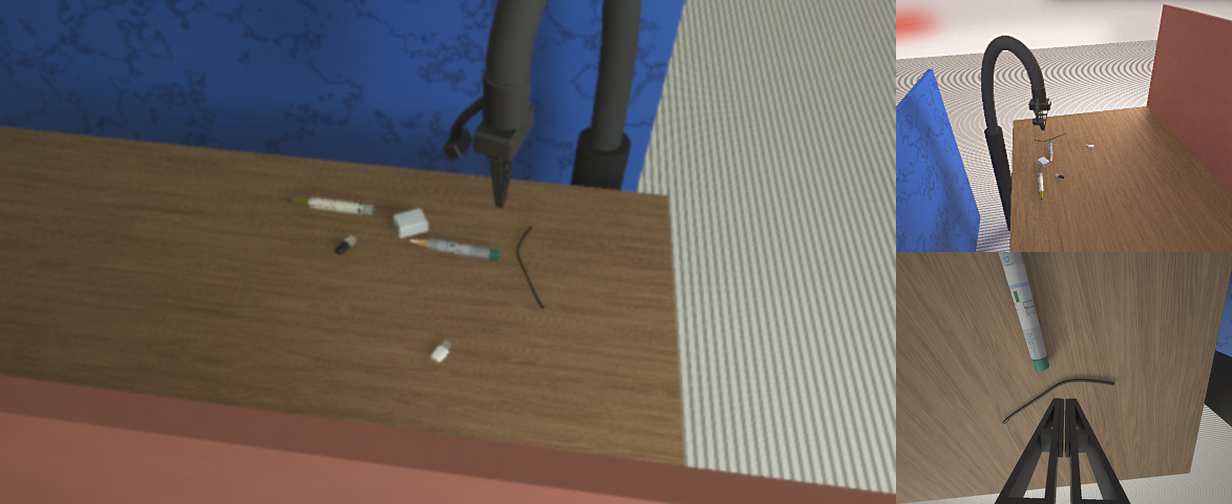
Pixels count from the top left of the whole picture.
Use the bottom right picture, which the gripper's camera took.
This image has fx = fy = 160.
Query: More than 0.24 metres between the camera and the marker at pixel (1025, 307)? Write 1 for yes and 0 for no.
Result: 0
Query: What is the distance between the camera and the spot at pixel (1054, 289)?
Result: 0.141 metres.
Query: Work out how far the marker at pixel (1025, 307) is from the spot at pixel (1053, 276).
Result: 0.037 metres.
